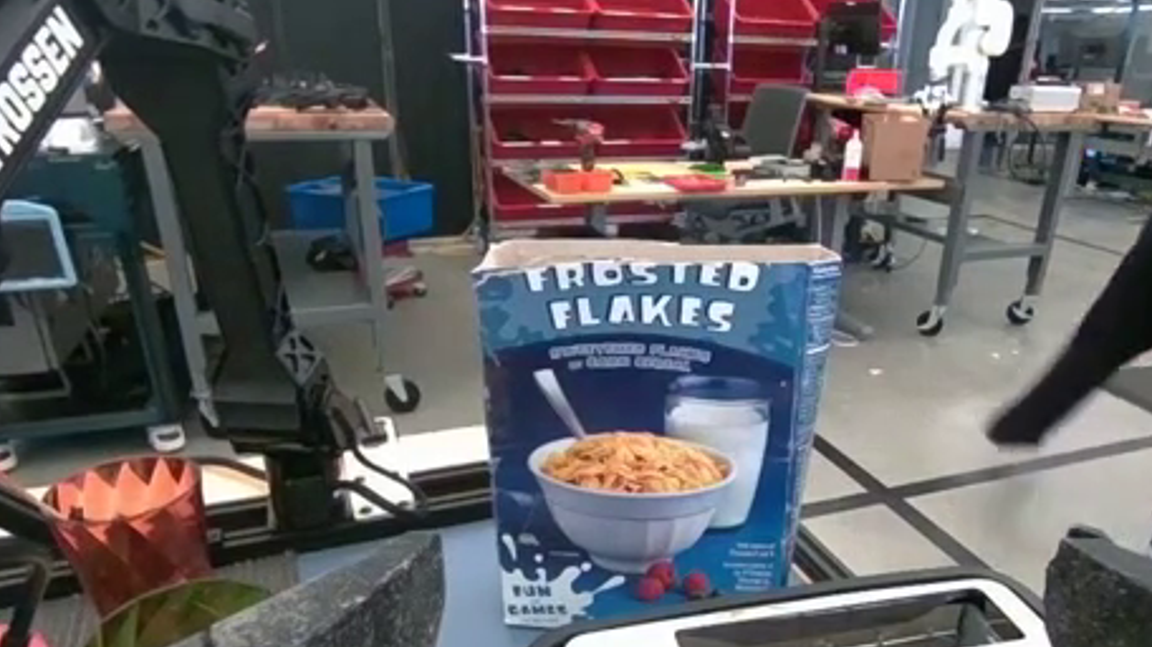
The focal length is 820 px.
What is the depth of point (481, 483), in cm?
73.5
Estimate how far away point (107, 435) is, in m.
2.49
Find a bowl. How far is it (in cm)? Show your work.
Location: (635, 529)
Endpoints: (547, 504), (714, 511)
Size in the image = sqrt((714 - 547)**2 + (511 - 504)**2) = 167 px
Physical size ~ 10.7 cm
Distance from the camera = focal length * physical size / size in the image = 820 * 10.7 / 167 = 52.5 cm
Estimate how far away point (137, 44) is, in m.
0.43
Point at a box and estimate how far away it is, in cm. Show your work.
Location: (658, 332)
Endpoints: (491, 433), (812, 433)
Size in the image = 812 - 491 = 321 px
Physical size ~ 19.8 cm
Distance from the camera = focal length * physical size / size in the image = 820 * 19.8 / 321 = 50.6 cm
